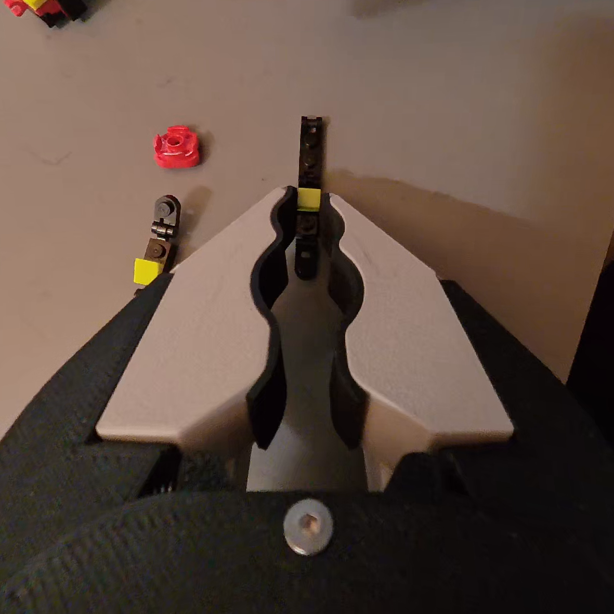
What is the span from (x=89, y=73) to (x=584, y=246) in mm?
200

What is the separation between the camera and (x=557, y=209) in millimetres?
149

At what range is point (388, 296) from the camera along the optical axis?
0.299ft

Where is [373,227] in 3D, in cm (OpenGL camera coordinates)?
(1.8, 2.2, -11.2)

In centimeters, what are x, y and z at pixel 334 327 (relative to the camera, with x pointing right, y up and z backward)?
(1.0, -0.6, -14.9)

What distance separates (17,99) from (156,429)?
16.0cm

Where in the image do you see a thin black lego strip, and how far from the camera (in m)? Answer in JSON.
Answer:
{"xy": [311, 152], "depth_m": 0.149}

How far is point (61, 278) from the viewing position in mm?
151

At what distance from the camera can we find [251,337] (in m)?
0.083

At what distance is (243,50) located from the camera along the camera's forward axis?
155mm

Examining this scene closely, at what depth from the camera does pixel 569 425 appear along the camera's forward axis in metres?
0.069

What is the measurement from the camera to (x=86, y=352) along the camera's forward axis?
0.264 ft

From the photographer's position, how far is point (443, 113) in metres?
0.152
